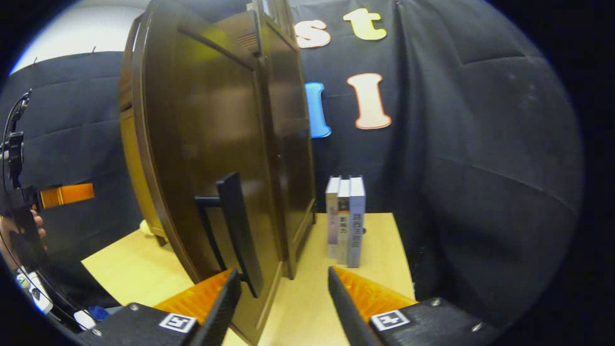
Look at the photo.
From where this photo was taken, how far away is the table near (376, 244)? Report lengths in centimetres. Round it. Roughly 60 centimetres from the viewpoint.
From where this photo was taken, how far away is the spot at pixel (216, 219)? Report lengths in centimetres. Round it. Roughly 16 centimetres from the viewpoint.
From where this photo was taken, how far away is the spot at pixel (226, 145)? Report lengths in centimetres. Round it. Roughly 21 centimetres from the viewpoint.
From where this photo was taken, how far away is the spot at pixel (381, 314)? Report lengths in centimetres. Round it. Roughly 7 centimetres from the viewpoint.
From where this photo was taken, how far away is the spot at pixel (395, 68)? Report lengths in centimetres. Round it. Roughly 80 centimetres from the viewpoint.
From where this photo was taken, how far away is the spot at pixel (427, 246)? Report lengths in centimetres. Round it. Roughly 72 centimetres from the viewpoint.
